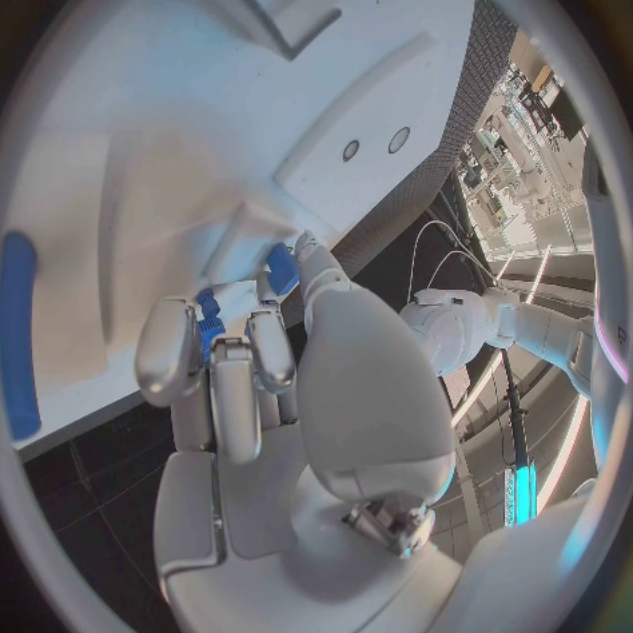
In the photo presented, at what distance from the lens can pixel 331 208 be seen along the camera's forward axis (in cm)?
13.9

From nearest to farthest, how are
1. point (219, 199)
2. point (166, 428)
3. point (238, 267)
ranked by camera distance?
point (219, 199), point (238, 267), point (166, 428)

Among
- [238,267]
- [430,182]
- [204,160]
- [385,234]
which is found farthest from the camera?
[385,234]

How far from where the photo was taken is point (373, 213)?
9.38 inches

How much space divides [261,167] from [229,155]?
0.74 inches

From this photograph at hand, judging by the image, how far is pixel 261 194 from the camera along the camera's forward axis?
8.7 cm

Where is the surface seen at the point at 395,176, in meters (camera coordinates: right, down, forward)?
(0.087, -0.120, 0.162)

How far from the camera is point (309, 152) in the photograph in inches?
3.01

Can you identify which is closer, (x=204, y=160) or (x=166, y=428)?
(x=204, y=160)

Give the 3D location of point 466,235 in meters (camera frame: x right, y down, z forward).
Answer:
(0.552, -0.235, 0.502)

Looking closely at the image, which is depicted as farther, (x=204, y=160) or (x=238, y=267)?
(x=238, y=267)

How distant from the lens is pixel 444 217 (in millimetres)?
579

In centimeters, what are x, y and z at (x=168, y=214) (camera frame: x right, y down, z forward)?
(-6.3, -3.5, 5.6)

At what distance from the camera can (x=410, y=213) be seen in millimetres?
387

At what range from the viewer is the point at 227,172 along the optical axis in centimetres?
6.4

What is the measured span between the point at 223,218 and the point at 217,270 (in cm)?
3.2

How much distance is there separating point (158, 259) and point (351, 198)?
0.486 ft

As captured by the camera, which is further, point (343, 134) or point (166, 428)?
point (166, 428)

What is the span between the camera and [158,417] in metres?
0.495

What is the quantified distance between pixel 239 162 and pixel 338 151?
55mm

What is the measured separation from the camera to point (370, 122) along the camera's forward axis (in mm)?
77

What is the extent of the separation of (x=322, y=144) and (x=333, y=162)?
18 millimetres

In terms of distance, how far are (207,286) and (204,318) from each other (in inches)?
0.77
